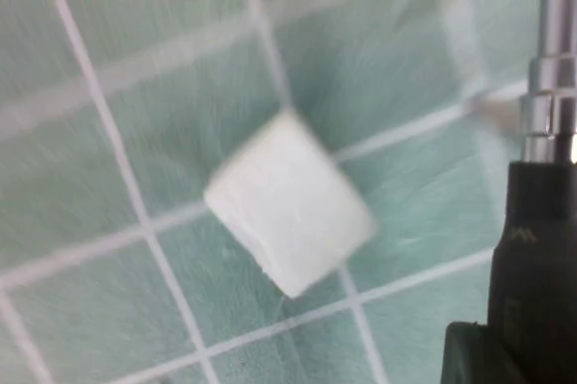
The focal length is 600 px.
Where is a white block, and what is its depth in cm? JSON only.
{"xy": [288, 214], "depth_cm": 13.7}
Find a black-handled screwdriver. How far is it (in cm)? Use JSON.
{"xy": [556, 278], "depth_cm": 10.3}
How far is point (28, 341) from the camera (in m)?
0.19
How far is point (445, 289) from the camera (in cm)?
17.6
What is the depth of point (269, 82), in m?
0.17
